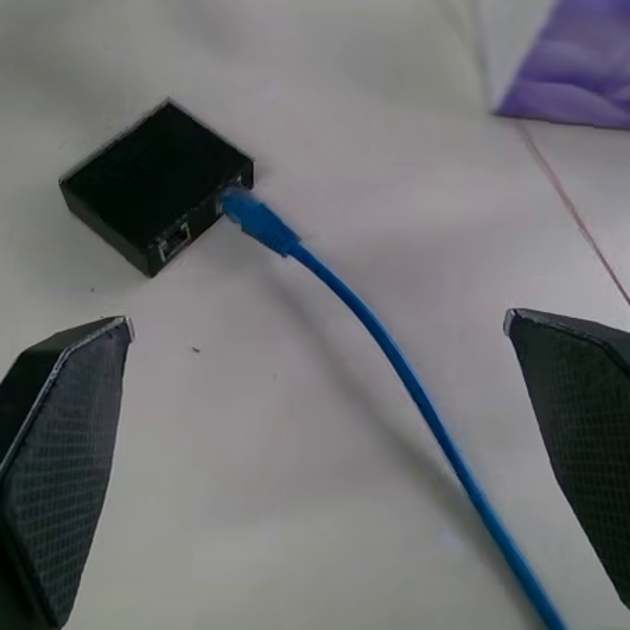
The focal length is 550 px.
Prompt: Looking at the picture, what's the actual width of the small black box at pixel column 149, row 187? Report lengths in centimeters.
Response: Around 5.6 centimeters across.

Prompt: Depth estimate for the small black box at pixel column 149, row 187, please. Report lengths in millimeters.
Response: 195 millimeters, roughly.

